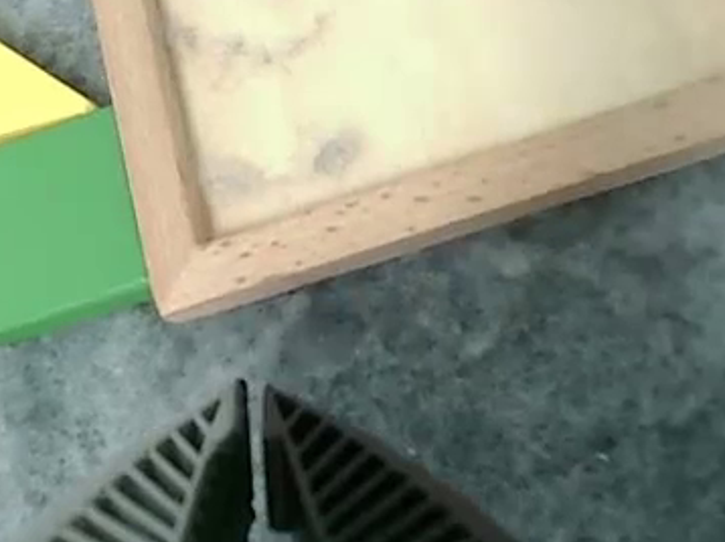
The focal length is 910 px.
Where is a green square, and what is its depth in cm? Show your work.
Pixel: (47, 227)
Edges: (22, 133), (67, 324)
Size in pixels = sqrt((67 - 22)**2 + (324 - 133)**2) = 196 px
Actual size ~ 3.7 cm
Distance from the camera = focal length * actual size / size in pixels = 910 * 3.7 / 196 = 17.2 cm
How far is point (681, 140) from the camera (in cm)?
13.3
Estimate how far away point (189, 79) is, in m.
0.16
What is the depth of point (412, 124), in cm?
14.7
